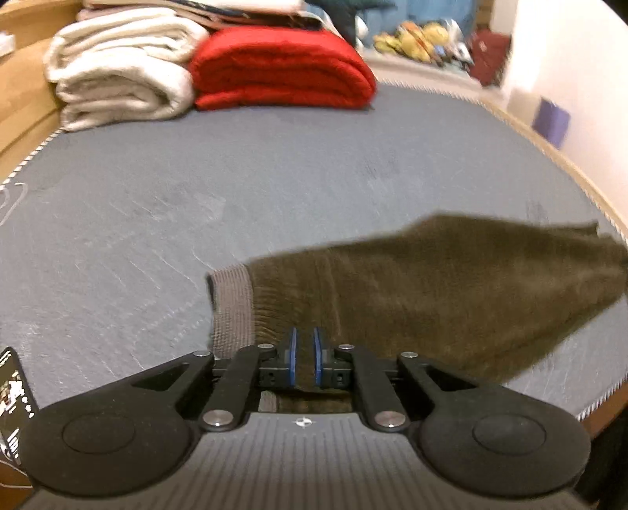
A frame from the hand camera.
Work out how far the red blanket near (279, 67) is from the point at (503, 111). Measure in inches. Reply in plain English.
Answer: Looks like 48.0 inches.
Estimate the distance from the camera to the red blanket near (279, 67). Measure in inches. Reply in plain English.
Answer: The red blanket near (279, 67) sits about 28.3 inches away.
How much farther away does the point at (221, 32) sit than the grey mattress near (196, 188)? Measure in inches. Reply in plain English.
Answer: Just about 7.8 inches.
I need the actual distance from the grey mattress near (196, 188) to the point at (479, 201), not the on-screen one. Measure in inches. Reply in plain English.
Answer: Straight line: 22.6 inches.
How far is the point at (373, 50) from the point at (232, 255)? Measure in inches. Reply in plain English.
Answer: roughly 63.0 inches
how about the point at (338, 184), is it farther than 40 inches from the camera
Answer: No
